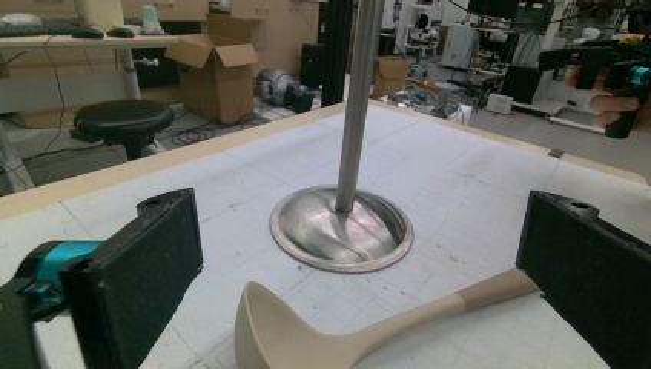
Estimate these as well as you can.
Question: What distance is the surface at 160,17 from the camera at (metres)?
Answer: approximately 2.35m

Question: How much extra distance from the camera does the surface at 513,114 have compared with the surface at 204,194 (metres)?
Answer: approximately 2.87m

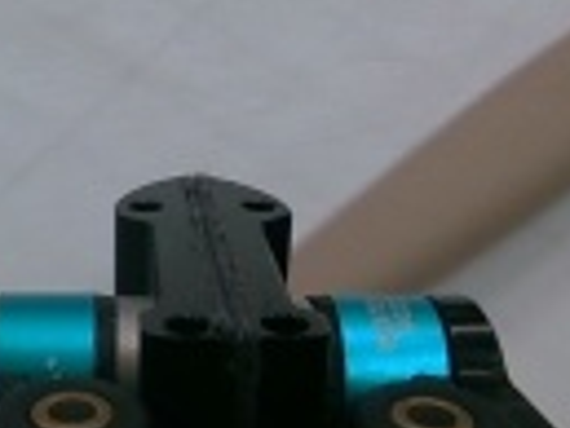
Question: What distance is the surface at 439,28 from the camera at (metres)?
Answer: approximately 0.20m

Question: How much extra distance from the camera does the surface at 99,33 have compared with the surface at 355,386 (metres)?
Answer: approximately 0.11m

